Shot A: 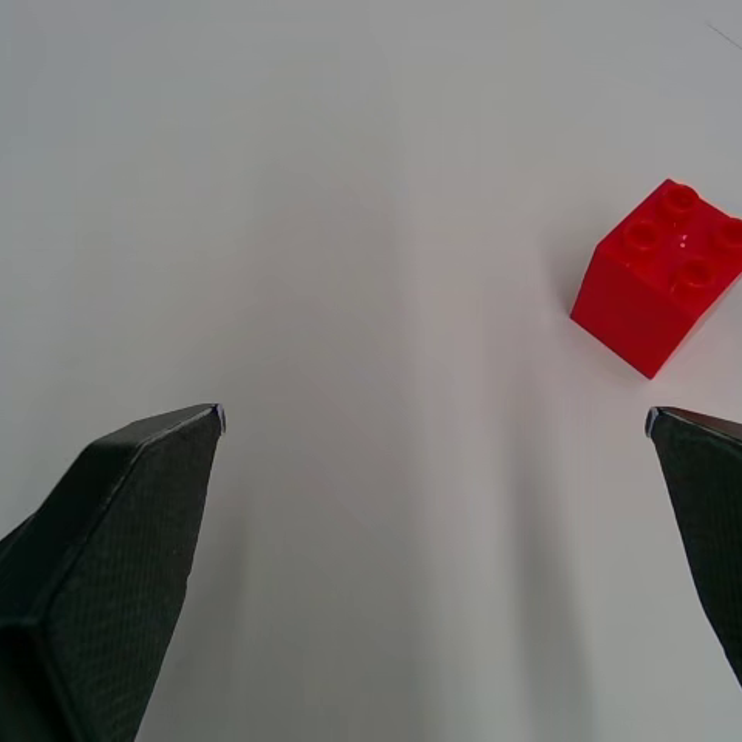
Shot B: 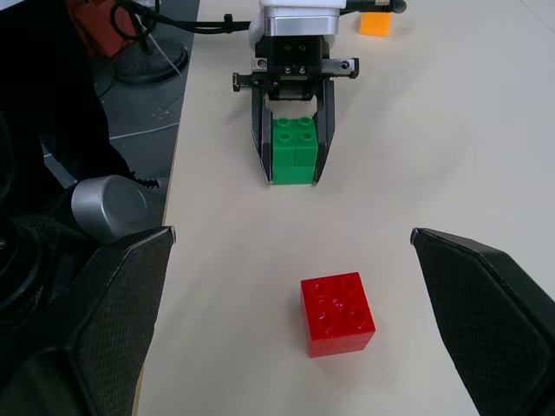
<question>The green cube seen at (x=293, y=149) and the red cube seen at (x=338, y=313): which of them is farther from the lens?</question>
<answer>green cube</answer>
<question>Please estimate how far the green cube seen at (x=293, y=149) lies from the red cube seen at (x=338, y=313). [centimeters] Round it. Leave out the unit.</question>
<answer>11</answer>
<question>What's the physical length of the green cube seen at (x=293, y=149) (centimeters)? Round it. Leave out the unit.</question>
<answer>5</answer>
